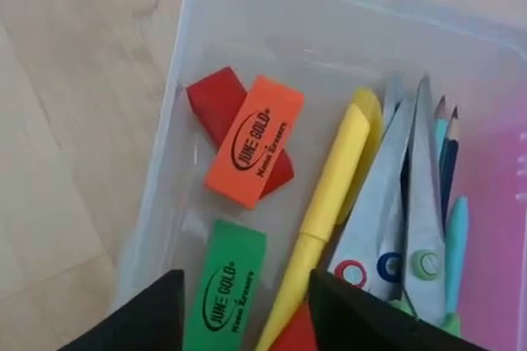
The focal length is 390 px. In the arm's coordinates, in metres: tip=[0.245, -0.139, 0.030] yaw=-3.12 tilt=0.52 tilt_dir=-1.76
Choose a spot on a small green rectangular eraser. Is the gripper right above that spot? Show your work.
Small green rectangular eraser: pixel (219, 317)
Where the gripper would land: (228, 282)
Offset right in the picture: about -0.003 m
Offset up in the picture: about -0.012 m
Picture right, in the arm's axes = (cos(yaw), sin(yaw)) = (cos(-3.12), sin(-3.12)) = (-1.000, -0.022)
Picture up, in the arm's axes = (-sin(yaw), cos(yaw)) = (0.022, -1.000)
Move = offset right * picture right + offset up * picture up = -0.003 * (-1.000, -0.022) + (-0.012) * (0.022, -1.000) = (0.003, 0.012) m
New position = tip + move = (0.245, -0.139) + (0.003, 0.012) = (0.248, -0.127) m
Distance to move = sqrt(0.003^2 + 0.012^2) = 0.012 m
Lined up (within 0.02 m)? 0.012 < 0.02, so yes
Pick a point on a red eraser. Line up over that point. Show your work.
Red eraser: pixel (215, 94)
Where the gripper would land: (228, 282)
Offset right in the picture: about -0.005 m
Offset up in the picture: about 0.069 m
Picture right, in the arm's axes = (cos(yaw), sin(yaw)) = (cos(-3.12), sin(-3.12)) = (-1.000, -0.022)
Picture up, in the arm's axes = (-sin(yaw), cos(yaw)) = (0.022, -1.000)
Move = offset right * picture right + offset up * picture up = -0.005 * (-1.000, -0.022) + 0.069 * (0.022, -1.000) = (0.007, -0.069) m
New position = tip + move = (0.245, -0.139) + (0.007, -0.069) = (0.252, -0.208) m
Distance to move = sqrt(0.007^2 + (-0.069)^2) = 0.069 m
Lined up before the move (within 0.02 m)? 0.069 >= 0.02, so no
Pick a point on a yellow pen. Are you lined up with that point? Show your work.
Yellow pen: pixel (336, 174)
Where the gripper would land: (228, 282)
Offset right in the picture: about 0.041 m
Offset up in the picture: about 0.040 m
Picture right, in the arm's axes = (cos(yaw), sin(yaw)) = (cos(-3.12), sin(-3.12)) = (-1.000, -0.022)
Picture up, in the arm's axes = (-sin(yaw), cos(yaw)) = (0.022, -1.000)
Move = offset right * picture right + offset up * picture up = 0.041 * (-1.000, -0.022) + 0.040 * (0.022, -1.000) = (-0.040, -0.041) m
New position = tip + move = (0.245, -0.139) + (-0.040, -0.041) = (0.205, -0.180) m
Distance to move = sqrt((-0.040)^2 + (-0.041)^2) = 0.057 m
Lined up (within 0.02 m)? 0.057 >= 0.02, so no
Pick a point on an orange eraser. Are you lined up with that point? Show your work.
Orange eraser: pixel (261, 128)
Where the gripper would land: (228, 282)
Offset right in the picture: about 0.011 m
Offset up in the picture: about 0.054 m
Picture right, in the arm's axes = (cos(yaw), sin(yaw)) = (cos(-3.12), sin(-3.12)) = (-1.000, -0.022)
Picture up, in the arm's axes = (-sin(yaw), cos(yaw)) = (0.022, -1.000)
Move = offset right * picture right + offset up * picture up = 0.011 * (-1.000, -0.022) + 0.054 * (0.022, -1.000) = (-0.010, -0.054) m
New position = tip + move = (0.245, -0.139) + (-0.010, -0.054) = (0.235, -0.193) m
Distance to move = sqrt((-0.010)^2 + (-0.054)^2) = 0.055 m
Lined up (within 0.02 m)? 0.055 >= 0.02, so no
